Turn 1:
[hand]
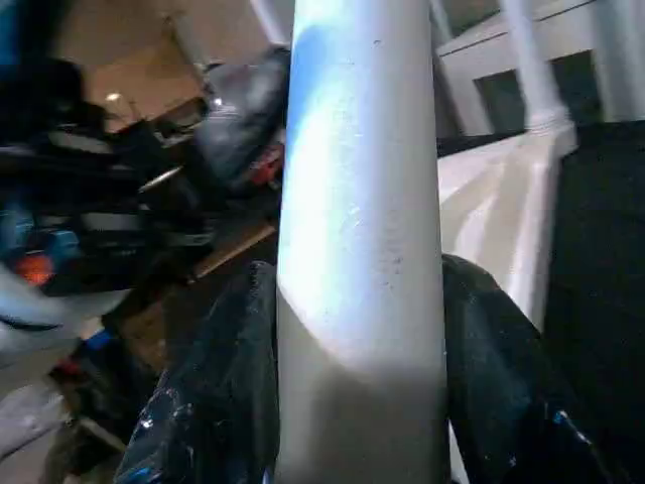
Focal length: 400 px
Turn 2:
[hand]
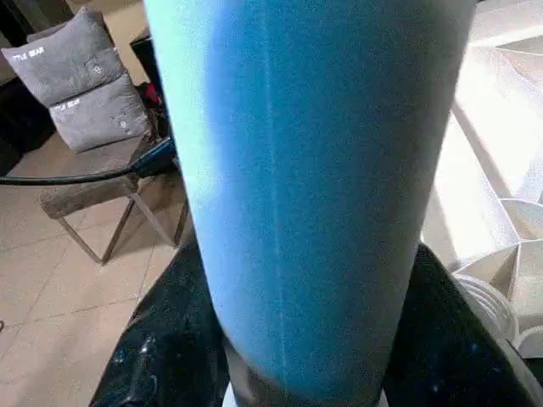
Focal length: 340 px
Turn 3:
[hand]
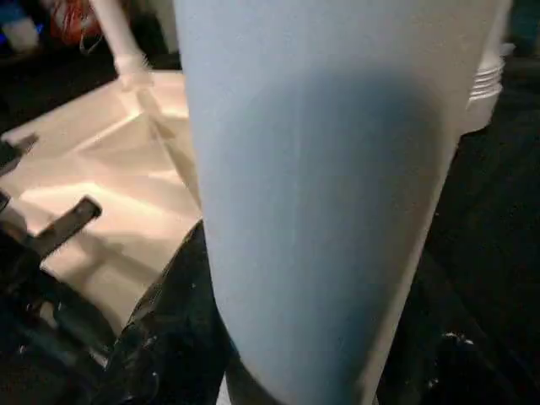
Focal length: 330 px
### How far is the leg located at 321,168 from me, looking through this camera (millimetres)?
46 mm.

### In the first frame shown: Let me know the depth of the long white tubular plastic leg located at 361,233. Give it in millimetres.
84 mm or so.

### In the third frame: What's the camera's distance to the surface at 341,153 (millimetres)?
I'd estimate 45 mm.

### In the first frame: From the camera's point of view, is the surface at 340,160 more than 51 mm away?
Yes.

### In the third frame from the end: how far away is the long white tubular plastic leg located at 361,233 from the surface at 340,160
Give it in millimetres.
It comes to 18 mm.

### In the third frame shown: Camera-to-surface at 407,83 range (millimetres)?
Close to 41 mm.

